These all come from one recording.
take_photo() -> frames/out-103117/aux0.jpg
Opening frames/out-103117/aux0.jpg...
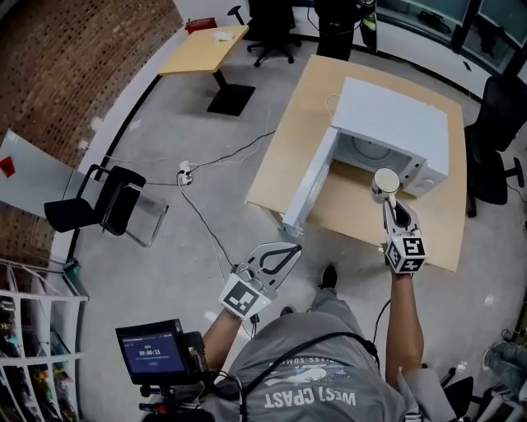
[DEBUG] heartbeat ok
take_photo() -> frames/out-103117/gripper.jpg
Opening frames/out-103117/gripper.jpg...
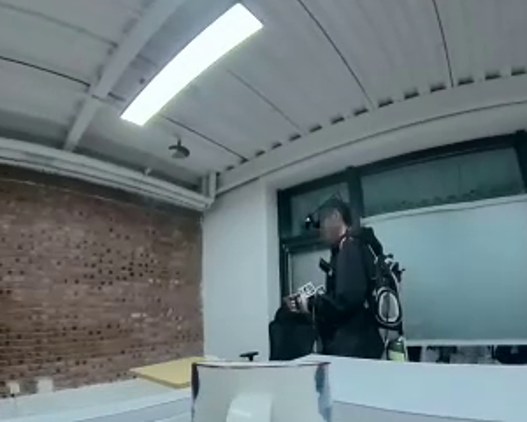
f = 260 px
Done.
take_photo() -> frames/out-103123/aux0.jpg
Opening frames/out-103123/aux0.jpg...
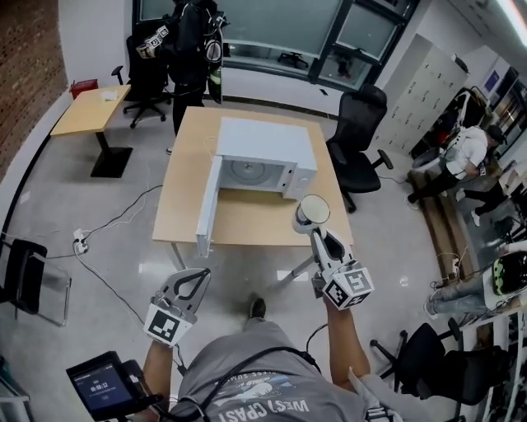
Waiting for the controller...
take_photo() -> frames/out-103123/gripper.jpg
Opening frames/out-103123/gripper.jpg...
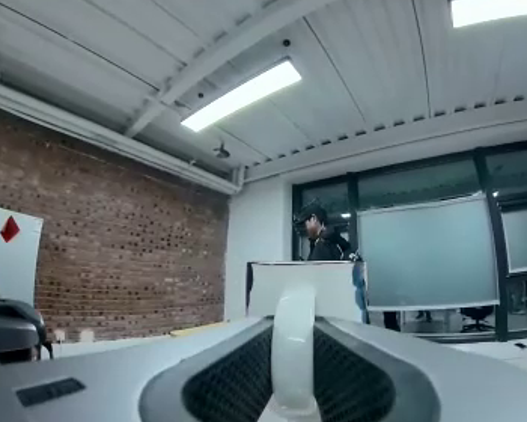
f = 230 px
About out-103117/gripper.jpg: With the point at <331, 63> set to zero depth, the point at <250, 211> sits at one hundred twenty-three centimetres.
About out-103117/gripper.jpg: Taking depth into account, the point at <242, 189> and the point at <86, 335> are two hundred forty-five centimetres apart.
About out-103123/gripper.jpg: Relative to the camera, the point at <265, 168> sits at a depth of three hundred forty-eight centimetres.
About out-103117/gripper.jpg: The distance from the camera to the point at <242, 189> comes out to three hundred forty-four centimetres.
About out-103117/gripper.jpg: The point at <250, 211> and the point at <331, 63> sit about one hundred eighty-one centimetres from each other.
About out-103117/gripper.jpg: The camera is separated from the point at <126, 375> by two hundred twenty-seven centimetres.
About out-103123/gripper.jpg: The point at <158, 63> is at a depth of one hundred seventy-six centimetres.
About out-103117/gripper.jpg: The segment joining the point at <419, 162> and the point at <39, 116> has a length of three hundred sixty-two centimetres.
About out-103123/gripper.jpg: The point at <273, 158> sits three hundred thirty-eight centimetres from the camera.
